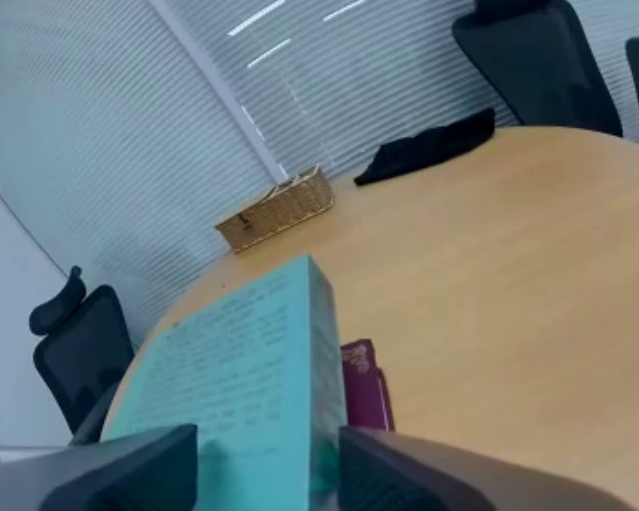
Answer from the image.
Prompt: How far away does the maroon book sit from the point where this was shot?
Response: approx. 17.0 centimetres

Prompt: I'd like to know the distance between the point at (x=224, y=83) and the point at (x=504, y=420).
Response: approx. 91.1 centimetres

